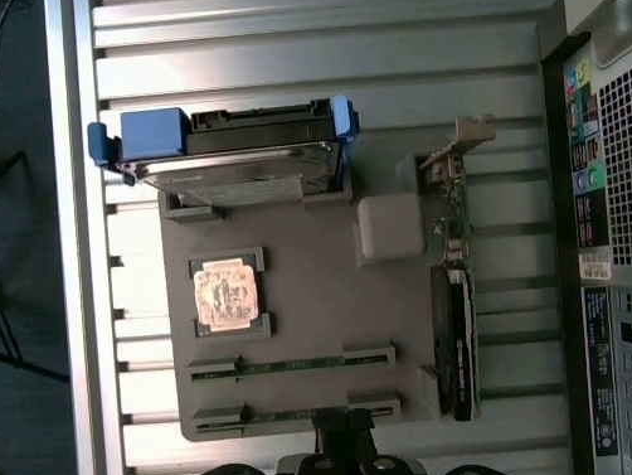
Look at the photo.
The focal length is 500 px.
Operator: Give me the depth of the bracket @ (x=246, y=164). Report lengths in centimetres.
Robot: Somewhere near 22.4 centimetres.
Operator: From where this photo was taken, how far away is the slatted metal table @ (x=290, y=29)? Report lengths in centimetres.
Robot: Around 38.0 centimetres.
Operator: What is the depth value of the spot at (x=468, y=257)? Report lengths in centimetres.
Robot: I'd say 28.7 centimetres.
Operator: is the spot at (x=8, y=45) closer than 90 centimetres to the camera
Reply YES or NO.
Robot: NO
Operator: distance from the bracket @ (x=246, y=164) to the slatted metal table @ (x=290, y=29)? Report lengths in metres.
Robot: Roughly 0.199 metres in a straight line.
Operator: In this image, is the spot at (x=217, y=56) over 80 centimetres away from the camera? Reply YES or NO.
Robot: NO
